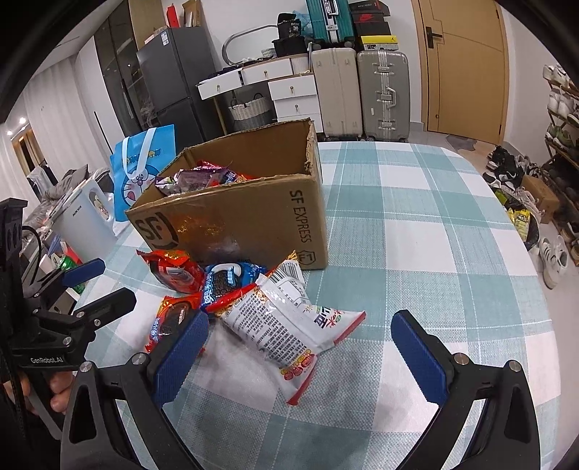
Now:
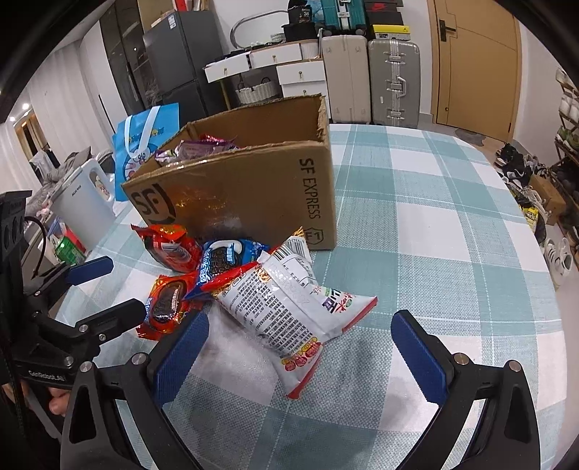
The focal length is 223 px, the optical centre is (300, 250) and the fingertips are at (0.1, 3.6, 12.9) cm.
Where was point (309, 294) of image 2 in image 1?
[302, 313]
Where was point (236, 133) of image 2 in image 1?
[231, 158]
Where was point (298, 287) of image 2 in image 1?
[292, 307]
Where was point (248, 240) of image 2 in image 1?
[246, 263]
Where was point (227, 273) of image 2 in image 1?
[229, 295]
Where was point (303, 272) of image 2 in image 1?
[296, 293]
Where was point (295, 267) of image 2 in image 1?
[289, 289]
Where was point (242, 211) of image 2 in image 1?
[240, 237]
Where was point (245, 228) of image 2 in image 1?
[243, 252]
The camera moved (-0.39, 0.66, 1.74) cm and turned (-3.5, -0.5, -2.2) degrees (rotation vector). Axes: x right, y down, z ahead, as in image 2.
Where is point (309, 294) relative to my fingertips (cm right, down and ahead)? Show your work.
Same point in image 1: (302, 313)
Lens distortion: small
Without the rotation = (302, 313) rotated by (3.5, 0.5, 2.2) degrees = (302, 299)
Disparity in x = 302 - 309 = -7 px, too small to triangulate
Estimated depth ≈ 12.1 cm
Right of the camera = (x - centre x) · depth / focal length = (309 - 300) · 12.1 / 223 = 0.5 cm
Down from the camera = (y - centre y) · depth / focal length = (294 - 250) · 12.1 / 223 = 2.4 cm
Offset = (right, down, depth) - fingertips = (0.5, 2.4, 12.1) - (0.1, 3.6, 12.9) = (0.4, -1.2, -0.8) cm
Between the fingers? maybe
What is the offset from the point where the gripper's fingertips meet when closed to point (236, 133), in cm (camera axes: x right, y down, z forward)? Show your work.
Same point in image 1: (231, 158)
Lens distortion: too large to triangulate
Estimated depth ≈ 27.2 cm
Right of the camera ≈ -8.9 cm
Down from the camera ≈ -16.5 cm
Offset = (right, down, depth) - fingertips = (-8.9, -16.5, 27.2) - (0.1, 3.6, 12.9) = (-9.0, -20.1, 14.3) cm
Between the fingers? no
